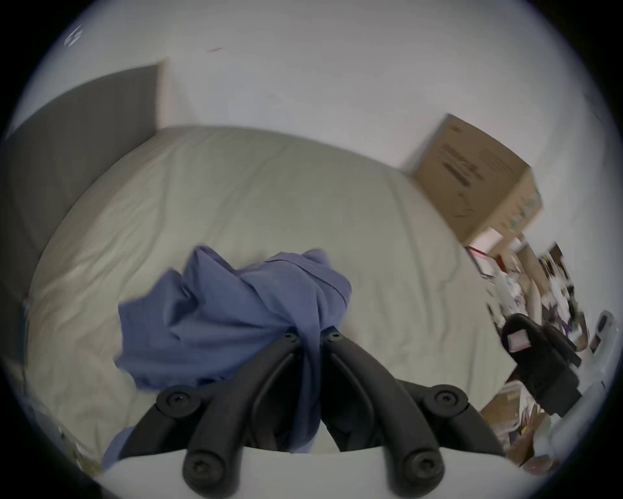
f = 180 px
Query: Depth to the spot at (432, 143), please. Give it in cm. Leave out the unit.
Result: 83.4
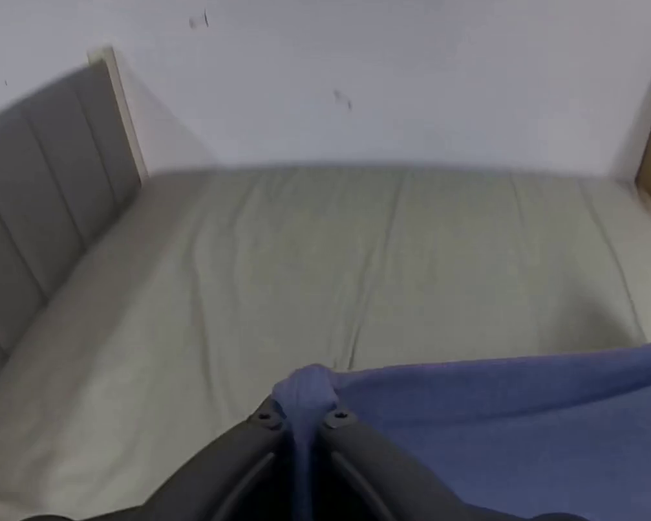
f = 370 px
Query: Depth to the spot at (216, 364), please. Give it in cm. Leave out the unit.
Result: 48.7
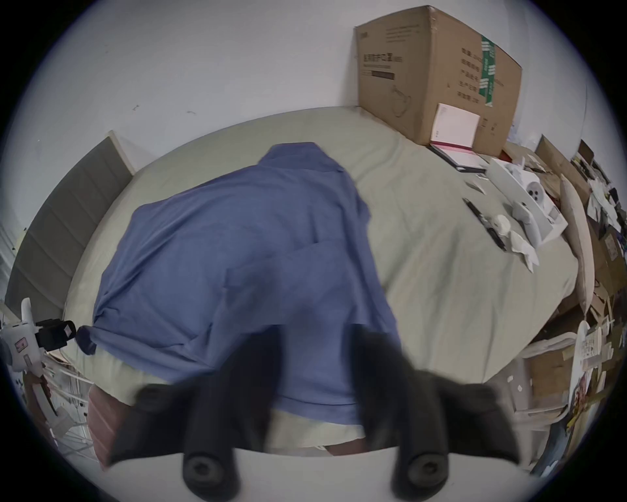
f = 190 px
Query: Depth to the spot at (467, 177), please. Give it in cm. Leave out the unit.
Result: 35.7
